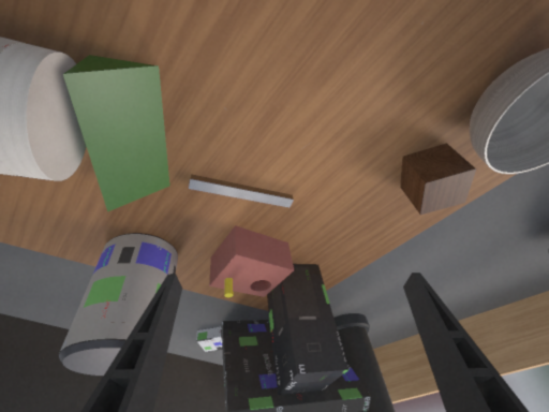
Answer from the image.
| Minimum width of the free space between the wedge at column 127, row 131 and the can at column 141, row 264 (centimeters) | 6.1cm |
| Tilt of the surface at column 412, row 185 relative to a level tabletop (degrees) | 90 deg |
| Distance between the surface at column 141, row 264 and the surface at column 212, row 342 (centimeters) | 27.5cm |
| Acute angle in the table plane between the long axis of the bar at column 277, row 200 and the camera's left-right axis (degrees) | 20 deg |
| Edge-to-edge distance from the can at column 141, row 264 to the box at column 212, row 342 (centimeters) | 18.7cm |
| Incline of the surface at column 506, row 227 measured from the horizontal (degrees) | 0 deg |
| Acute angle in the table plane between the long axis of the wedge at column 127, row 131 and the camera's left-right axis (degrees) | 79 deg |
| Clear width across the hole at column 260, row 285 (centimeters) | 2.4cm |
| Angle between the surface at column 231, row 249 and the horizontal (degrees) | 90 deg |
